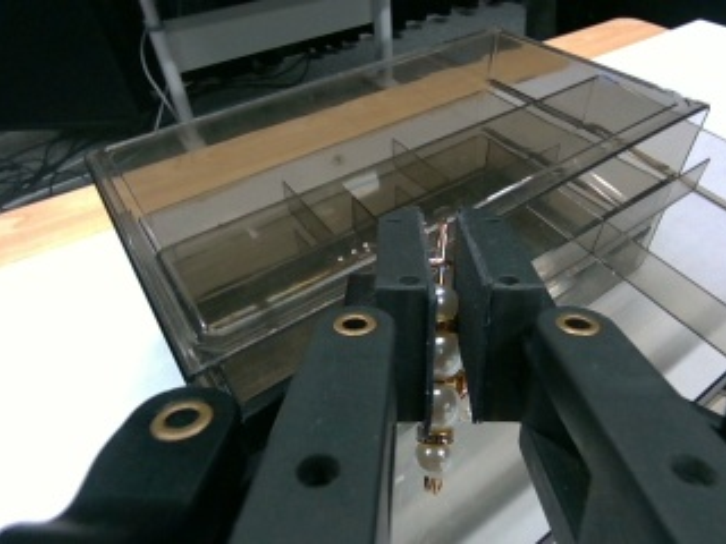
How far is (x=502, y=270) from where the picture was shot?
0.09 metres

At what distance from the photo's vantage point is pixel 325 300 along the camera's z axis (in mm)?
138

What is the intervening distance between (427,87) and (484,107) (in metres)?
0.05

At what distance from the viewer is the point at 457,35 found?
2.23m

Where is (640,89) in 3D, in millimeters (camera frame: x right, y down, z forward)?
(129, -85, 217)

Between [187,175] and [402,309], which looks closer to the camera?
[402,309]

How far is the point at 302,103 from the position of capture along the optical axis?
0.24 m

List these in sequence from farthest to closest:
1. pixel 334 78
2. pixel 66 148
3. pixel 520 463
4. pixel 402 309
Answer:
pixel 66 148 → pixel 334 78 → pixel 520 463 → pixel 402 309

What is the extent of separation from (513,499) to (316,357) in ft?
0.55

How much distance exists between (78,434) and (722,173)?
30.9 centimetres

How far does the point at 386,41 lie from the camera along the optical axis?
5.858 feet

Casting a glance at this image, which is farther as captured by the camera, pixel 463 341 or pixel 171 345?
pixel 171 345

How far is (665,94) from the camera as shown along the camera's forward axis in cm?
21.0

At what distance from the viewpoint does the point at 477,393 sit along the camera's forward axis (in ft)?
0.28

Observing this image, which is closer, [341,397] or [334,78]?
[341,397]

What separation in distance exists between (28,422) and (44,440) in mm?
16

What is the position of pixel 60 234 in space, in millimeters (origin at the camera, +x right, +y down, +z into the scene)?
(-214, -27, 367)

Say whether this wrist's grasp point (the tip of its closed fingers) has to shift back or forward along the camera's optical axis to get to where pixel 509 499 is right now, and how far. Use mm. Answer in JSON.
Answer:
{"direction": "forward", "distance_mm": 91}

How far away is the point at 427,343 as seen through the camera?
0.09 metres

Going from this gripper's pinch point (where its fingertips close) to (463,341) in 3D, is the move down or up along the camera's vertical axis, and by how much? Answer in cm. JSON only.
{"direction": "down", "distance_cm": 1.8}

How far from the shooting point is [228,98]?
2011 mm

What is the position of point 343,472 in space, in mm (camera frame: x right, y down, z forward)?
(-2, 21, 51)

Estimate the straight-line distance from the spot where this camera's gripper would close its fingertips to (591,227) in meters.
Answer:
0.10

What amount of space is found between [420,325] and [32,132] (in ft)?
7.59

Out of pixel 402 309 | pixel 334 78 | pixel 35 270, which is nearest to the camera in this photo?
pixel 402 309

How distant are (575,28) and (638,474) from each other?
1.55 m

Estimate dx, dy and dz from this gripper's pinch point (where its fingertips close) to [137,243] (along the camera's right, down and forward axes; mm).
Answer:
(-86, -5, 58)
